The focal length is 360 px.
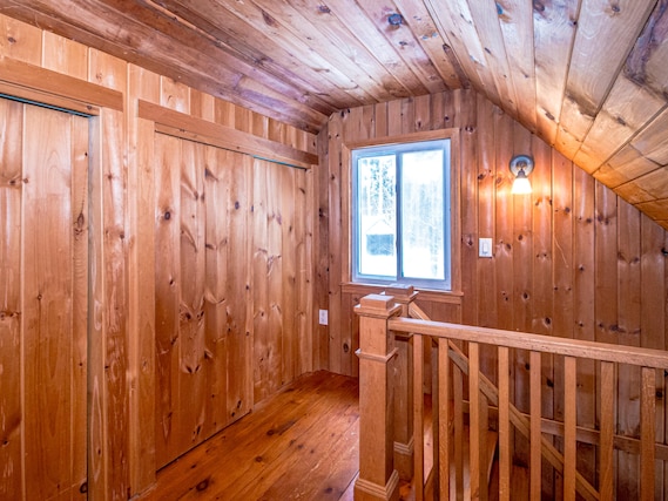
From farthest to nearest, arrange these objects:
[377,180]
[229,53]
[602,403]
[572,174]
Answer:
[377,180] → [572,174] → [229,53] → [602,403]

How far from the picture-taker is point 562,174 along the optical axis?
2.31 metres

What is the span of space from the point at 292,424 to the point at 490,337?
159cm

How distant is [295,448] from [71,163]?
1902 millimetres

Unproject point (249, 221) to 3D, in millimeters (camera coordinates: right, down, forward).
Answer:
(-598, -207, 2515)

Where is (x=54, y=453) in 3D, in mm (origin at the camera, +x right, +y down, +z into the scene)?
(-1194, 867, 1509)

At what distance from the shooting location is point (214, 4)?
1.52 meters

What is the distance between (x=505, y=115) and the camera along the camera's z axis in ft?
8.03

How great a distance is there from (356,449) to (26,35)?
2.53 m

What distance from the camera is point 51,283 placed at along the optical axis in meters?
1.51

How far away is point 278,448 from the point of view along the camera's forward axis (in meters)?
2.12

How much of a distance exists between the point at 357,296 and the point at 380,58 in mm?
1787

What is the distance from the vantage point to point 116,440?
1688mm

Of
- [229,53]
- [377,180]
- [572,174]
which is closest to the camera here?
[229,53]

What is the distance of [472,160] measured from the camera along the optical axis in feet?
8.46

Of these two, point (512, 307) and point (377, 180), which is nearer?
point (512, 307)

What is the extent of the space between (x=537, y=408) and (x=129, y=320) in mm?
1808

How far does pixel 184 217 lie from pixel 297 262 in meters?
1.16

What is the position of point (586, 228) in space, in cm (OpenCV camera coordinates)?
(158, -14, 226)

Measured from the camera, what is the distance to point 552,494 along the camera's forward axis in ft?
8.18

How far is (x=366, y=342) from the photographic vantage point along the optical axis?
1.58 m

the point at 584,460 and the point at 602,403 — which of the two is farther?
the point at 584,460

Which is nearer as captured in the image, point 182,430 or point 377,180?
point 182,430
